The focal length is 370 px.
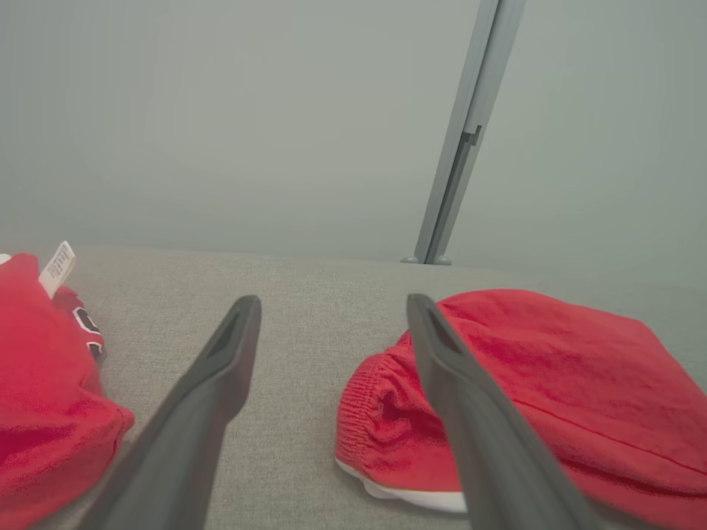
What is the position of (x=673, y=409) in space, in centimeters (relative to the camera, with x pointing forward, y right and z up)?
(20.2, 18.1, -8.1)

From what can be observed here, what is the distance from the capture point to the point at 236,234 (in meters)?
0.663

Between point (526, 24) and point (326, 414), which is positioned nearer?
point (326, 414)

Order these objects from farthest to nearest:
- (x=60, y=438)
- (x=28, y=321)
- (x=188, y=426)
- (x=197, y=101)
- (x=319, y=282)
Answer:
1. (x=197, y=101)
2. (x=319, y=282)
3. (x=28, y=321)
4. (x=60, y=438)
5. (x=188, y=426)

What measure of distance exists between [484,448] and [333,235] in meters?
0.645

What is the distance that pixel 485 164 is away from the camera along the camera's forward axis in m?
0.692

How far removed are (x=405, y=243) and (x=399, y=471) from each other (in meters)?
0.582

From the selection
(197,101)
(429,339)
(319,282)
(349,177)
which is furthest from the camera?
(349,177)

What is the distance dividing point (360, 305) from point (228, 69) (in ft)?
1.418

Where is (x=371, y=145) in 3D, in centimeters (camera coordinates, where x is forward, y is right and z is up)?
(63.3, 3.1, 20.3)

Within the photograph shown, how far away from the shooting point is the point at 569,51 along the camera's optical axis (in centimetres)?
61.7

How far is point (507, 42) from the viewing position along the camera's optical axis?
60.0cm

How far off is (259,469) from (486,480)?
0.519 ft

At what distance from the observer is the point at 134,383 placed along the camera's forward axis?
0.214 m

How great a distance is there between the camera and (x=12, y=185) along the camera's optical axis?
556 mm

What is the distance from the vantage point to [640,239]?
814 millimetres

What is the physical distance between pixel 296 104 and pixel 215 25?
151 millimetres

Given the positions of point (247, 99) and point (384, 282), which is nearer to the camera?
point (384, 282)

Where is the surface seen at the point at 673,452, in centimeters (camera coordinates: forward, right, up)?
(18.8, 17.0, -9.9)

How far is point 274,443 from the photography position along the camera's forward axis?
7.72 inches

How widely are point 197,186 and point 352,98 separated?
0.961ft

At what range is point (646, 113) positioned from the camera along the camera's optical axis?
682 millimetres

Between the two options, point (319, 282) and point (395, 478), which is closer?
point (395, 478)
